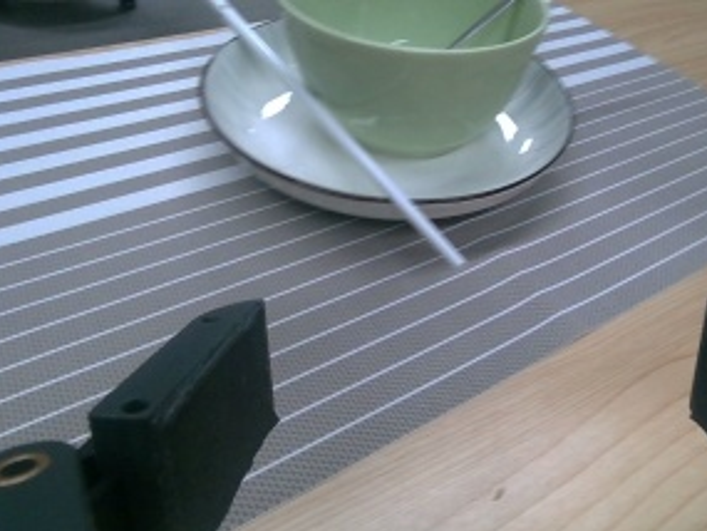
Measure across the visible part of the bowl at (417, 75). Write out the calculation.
Physical span ≈ 9.3 cm
Edge pixels: (303, 79), (519, 79)
Span in pixels = 519 - 303 = 216 px
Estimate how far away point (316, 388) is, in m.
0.188
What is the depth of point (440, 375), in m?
0.196
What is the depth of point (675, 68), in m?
0.381
